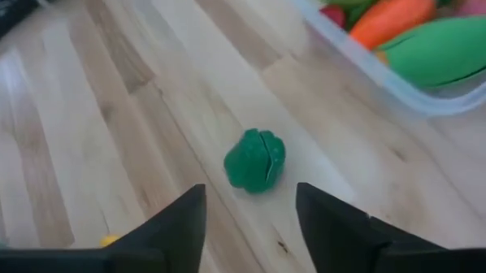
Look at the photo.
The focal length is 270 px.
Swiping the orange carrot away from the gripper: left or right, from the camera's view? Right
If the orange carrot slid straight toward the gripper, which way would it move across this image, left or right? Left
